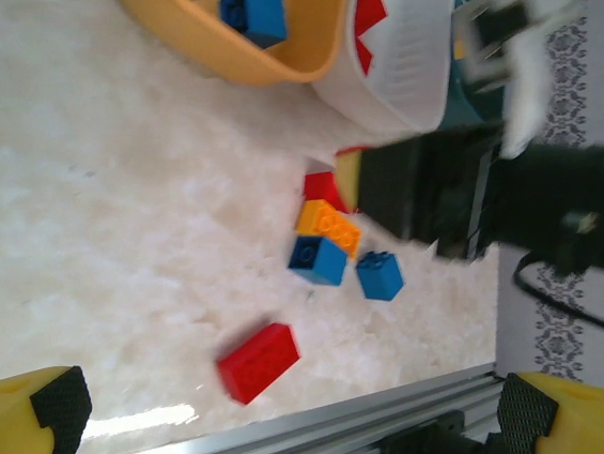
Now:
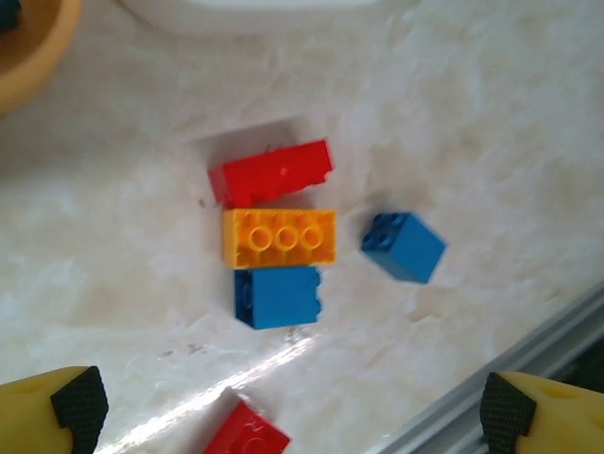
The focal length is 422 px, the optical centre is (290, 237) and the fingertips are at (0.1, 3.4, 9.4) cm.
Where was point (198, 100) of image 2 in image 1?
[315, 136]
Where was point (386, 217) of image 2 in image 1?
[377, 253]
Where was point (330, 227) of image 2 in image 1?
[356, 239]
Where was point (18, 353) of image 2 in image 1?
[183, 217]
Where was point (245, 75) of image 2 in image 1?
[337, 137]
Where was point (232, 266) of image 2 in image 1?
[303, 232]
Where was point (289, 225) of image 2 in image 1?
[339, 225]
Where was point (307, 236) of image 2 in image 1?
[345, 237]
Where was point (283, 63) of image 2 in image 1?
[354, 142]
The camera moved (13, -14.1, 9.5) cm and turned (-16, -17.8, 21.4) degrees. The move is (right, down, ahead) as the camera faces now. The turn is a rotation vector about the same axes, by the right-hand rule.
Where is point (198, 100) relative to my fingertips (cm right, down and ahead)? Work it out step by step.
Same point in image 1: (315, 136)
Lens distortion: small
Corrected for the turn = (315, 136) rotated by (16, 17.8, -21.4) degrees = (391, -40)
Shift in x = 391 − 198 = 193 px
Pixels from centre = 391 − 290 = 101 px
Depth = (focal length × move right − pixels from centre × move ahead) ÷ shift = (422 × 13 − 101 × 9.5) ÷ 193 = (5486 − 959.5) ÷ 193 = 4526.5 ÷ 193 = 23.5 cm
Right of the camera = (x − centre x) × depth ÷ focal length = (198 − 290) × 23.5 ÷ 422 = -5.1 cm
Down from the camera = (y − centre y) × depth ÷ focal length = (100 − 237) × 23.5 ÷ 422 = -7.6 cm
Offset = (right, down, depth) − fingertips = (-5.1, -7.6, 23.5) − (0.1, 3.4, 9.4) = (-5.2, -11.0, 14.1) cm
Would closing now pinch that exact spot? no
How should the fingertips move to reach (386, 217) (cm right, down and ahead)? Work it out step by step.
Same point in image 1: (377, 253)
Lens distortion: small
Corrected for the turn = (377, 253) rotated by (16, 17.8, -21.4) degrees = (509, 63)
Shift in y = 63 − 217 = -154 px
Pixels from centre = 63 − 237 = -174 px
Depth = (focal length × move down − pixels from centre × move ahead) ÷ shift = (422 × (-14.1) − (-174) × 9.5) ÷ (-154) = (-5950.2 − (-1653)) ÷ (-154) = -4297.2 ÷ (-154) = 27.9 cm
Right of the camera = (x − centre x) × depth ÷ focal length = (386 − 290) × 27.9 ÷ 422 = 6.3 cm
Down from the camera = (y − centre y) × depth ÷ focal length = (217 − 237) × 27.9 ÷ 422 = -1.3 cm
Offset = (right, down, depth) − fingertips = (6.3, -1.3, 27.9) − (0.1, 3.4, 9.4) = (6.2, -4.7, 18.5) cm
Would closing now pinch that exact spot? no
